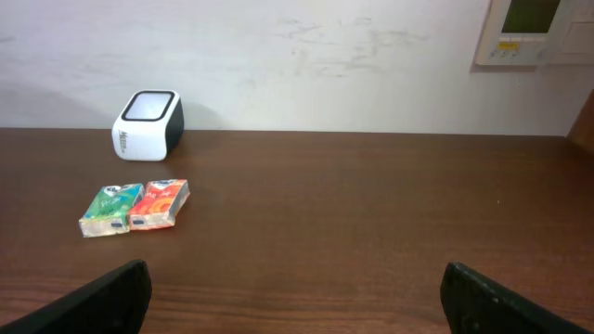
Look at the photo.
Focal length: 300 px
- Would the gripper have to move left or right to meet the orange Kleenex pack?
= left
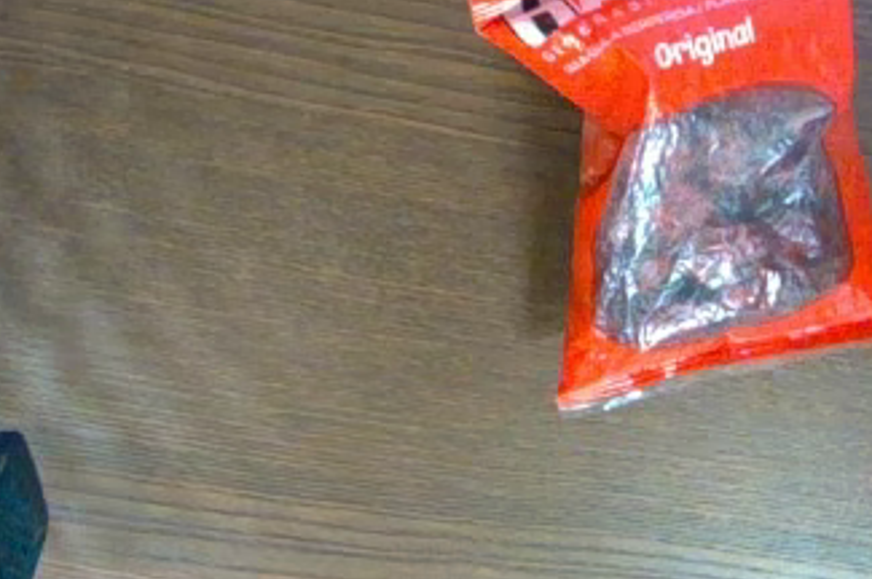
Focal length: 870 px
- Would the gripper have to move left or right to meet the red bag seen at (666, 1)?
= right
